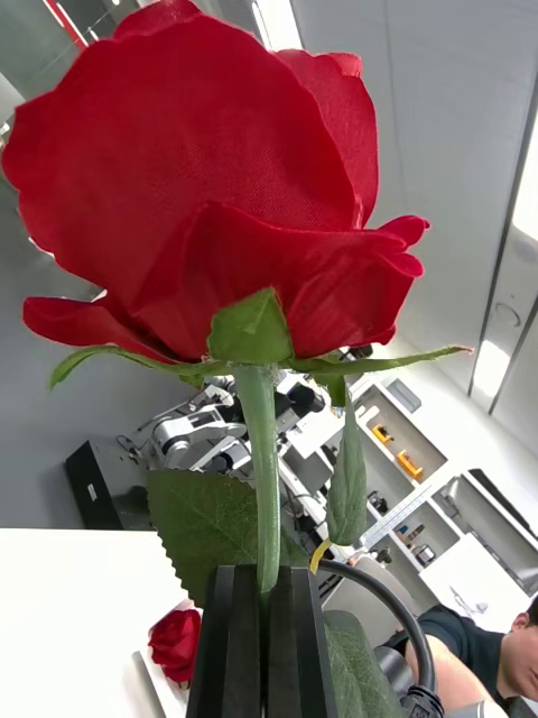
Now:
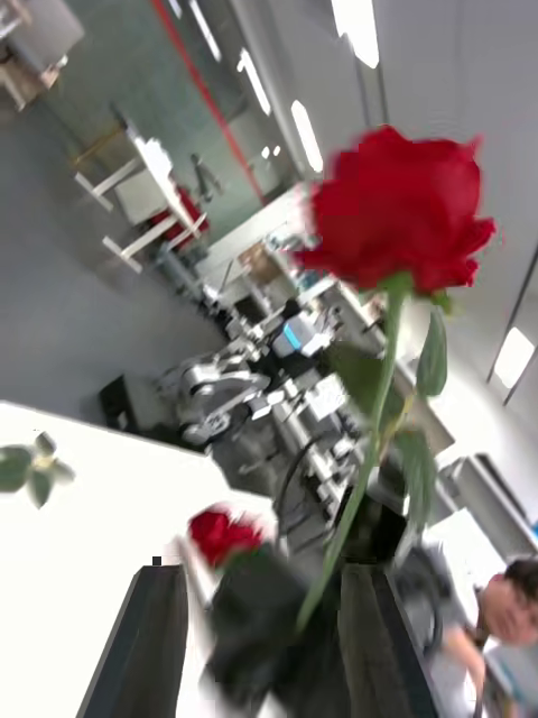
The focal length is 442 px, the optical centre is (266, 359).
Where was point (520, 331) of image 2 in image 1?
[493, 343]
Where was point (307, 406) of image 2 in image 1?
[290, 447]
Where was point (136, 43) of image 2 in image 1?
hidden
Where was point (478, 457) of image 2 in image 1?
[472, 472]
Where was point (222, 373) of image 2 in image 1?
[195, 424]
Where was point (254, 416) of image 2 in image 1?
[235, 466]
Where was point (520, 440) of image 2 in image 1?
[511, 449]
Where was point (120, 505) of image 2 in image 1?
[54, 629]
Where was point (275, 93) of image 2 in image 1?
hidden
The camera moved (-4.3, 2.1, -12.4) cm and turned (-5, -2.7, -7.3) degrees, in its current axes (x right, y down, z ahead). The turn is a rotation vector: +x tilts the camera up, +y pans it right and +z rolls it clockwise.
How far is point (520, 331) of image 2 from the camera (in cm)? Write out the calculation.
Same point in image 1: (493, 343)
Lens distortion: small
Corrected for the turn = (493, 343) rotated by (5, 2.7, 7.3) degrees = (524, 335)
Shift in x = 524 − 520 = 4 px, too small to triangulate
Depth by eye ≈ 397.9 cm
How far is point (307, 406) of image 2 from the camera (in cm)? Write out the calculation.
Same point in image 1: (290, 447)
Lens distortion: small
Corrected for the turn = (290, 447) rotated by (5, 2.7, 7.3) degrees = (302, 411)
Shift in x = 302 − 307 = -5 px, too small to triangulate
Depth by eye ≈ 332.0 cm
